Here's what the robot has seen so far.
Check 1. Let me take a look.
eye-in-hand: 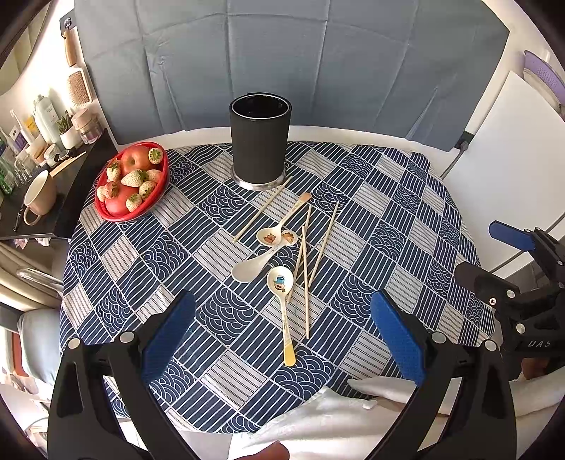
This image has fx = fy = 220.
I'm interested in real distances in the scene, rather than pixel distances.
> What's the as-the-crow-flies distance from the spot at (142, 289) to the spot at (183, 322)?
Best guess: 285 mm.
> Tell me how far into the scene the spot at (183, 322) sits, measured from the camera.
That's 96 mm.
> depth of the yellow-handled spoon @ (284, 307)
Looks like 310 mm.
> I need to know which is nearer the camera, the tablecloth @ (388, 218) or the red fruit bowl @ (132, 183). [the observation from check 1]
the red fruit bowl
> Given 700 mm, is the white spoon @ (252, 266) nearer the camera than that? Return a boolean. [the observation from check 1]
true
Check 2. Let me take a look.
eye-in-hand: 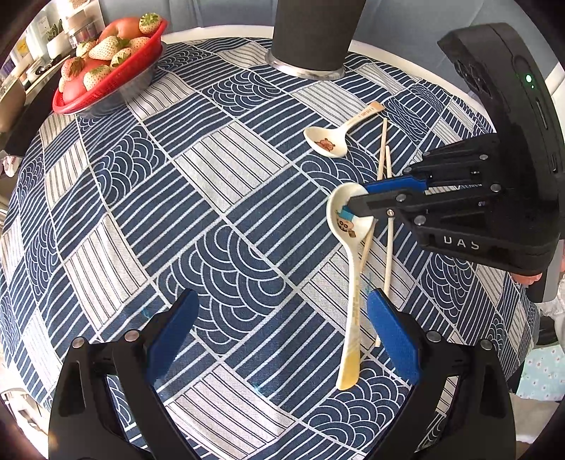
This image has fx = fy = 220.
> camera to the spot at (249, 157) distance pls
Around 177 mm.
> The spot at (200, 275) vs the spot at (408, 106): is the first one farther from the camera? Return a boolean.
false
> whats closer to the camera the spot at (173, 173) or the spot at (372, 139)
The spot at (173, 173) is nearer the lens.
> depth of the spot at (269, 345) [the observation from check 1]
The spot at (269, 345) sits about 289 mm away.
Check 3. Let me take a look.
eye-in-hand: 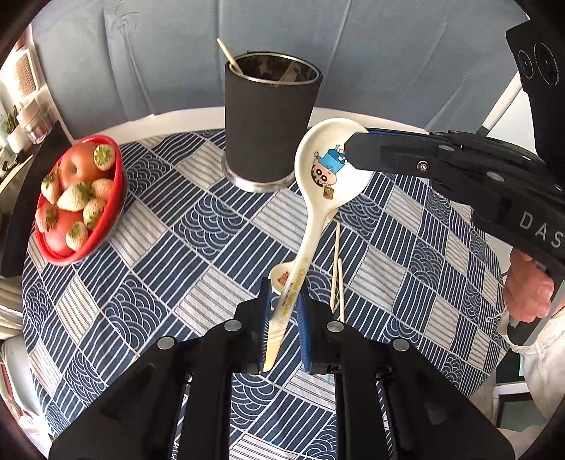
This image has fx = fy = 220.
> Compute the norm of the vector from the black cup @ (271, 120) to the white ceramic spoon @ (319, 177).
They're about 131 mm apart.
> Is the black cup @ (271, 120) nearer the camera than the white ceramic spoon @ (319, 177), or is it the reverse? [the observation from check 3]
Looks like the white ceramic spoon.
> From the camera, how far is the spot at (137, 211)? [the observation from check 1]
About 310 mm.
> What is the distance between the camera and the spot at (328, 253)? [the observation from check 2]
Approximately 158 mm.
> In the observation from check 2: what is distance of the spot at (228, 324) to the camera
About 133 mm from the camera.
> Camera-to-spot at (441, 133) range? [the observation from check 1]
I'd say 548 mm.
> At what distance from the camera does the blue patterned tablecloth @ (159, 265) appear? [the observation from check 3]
Around 232 mm.
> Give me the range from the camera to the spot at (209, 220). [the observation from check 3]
I'd say 267 mm.
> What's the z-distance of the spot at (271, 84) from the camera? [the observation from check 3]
The camera is 163 mm from the spot at (271, 84).
